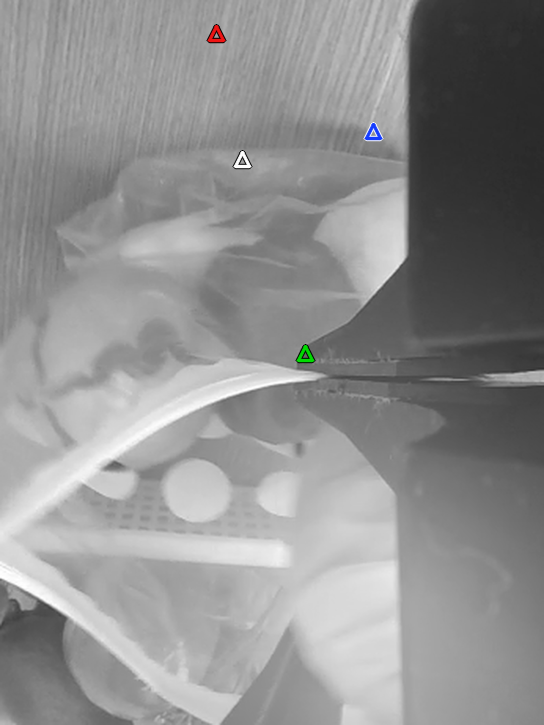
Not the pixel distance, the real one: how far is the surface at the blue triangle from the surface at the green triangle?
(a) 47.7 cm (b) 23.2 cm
b

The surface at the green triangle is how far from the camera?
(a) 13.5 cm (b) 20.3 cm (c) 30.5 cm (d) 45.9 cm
a

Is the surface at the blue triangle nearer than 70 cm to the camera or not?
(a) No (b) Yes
b

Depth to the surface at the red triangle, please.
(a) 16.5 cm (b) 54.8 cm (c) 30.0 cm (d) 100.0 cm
c

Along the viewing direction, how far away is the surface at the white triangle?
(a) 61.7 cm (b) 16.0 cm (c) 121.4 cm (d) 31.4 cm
d

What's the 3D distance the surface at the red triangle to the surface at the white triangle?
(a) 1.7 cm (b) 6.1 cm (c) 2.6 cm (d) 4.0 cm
b

